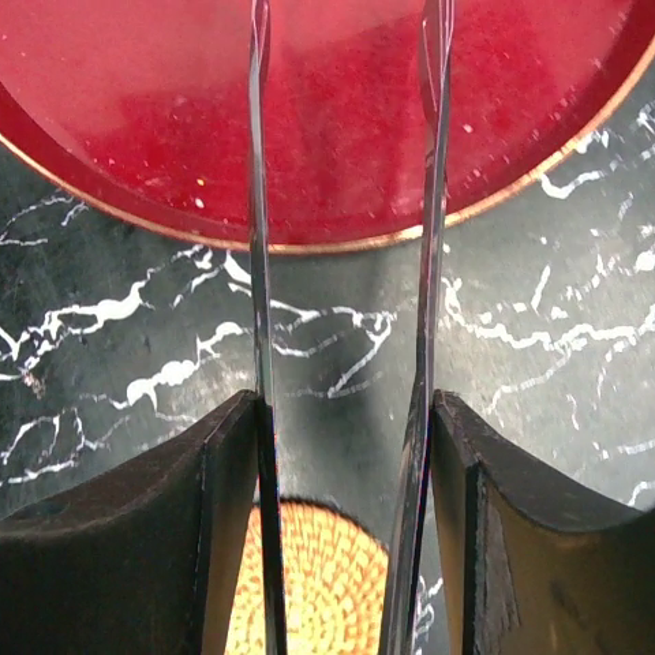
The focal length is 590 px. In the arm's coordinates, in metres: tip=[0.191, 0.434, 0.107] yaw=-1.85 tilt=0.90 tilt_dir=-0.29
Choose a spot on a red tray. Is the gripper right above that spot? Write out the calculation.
Red tray: at (101, 82)
Going straight down, the gripper lands at: (347, 383)
Error right in the picture ≈ -0.094 m
Error up in the picture ≈ 0.116 m
Picture right, in the arm's axes = (cos(yaw), sin(yaw)) = (cos(-1.85), sin(-1.85)) = (-0.276, -0.961)
Picture up, in the arm's axes = (-sin(yaw), cos(yaw)) = (0.961, -0.276)
Move = error right × picture right + error up × picture up = -0.094 × (-0.276, -0.961) + 0.116 × (0.961, -0.276) = (0.137, 0.058) m
New position = tip + move = (0.191, 0.434) + (0.137, 0.058) = (0.328, 0.492) m
Distance to move = √(0.137² + 0.058²) = 0.149 m
Lined up (within 0.02 m)? 0.149 ≥ 0.02, so no
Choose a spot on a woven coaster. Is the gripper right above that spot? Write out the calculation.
Woven coaster: at (335, 556)
Going straight down, the gripper lands at: (347, 383)
Error right in the picture ≈ -0.004 m
Error up in the picture ≈ -0.068 m
Picture right, in the arm's axes = (cos(yaw), sin(yaw)) = (cos(-1.85), sin(-1.85)) = (-0.276, -0.961)
Picture up, in the arm's axes = (-sin(yaw), cos(yaw)) = (0.961, -0.276)
Move = error right × picture right + error up × picture up = -0.004 × (-0.276, -0.961) + (-0.068) × (0.961, -0.276) = (-0.064, 0.023) m
New position = tip + move = (0.191, 0.434) + (-0.064, 0.023) = (0.127, 0.457) m
Distance to move = √((-0.064)² + 0.023²) = 0.068 m
Lined up (within 0.02 m)? 0.068 ≥ 0.02, so no
